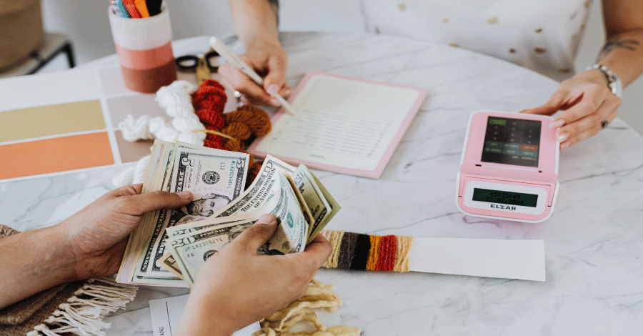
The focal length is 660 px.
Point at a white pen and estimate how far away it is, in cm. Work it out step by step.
Location: (245, 69)
Opposite edges: (210, 38), (294, 113)
Span in the image = sqrt((294 - 210)^2 + (113 - 38)^2) = 113 px
Actual span ≈ 13.0 cm
Distance from the camera = focal length * actual span / span in the image = 660 * 13.0 / 113 = 75.9 cm
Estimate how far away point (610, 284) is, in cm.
58.2
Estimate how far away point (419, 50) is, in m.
0.903
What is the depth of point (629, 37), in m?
0.856
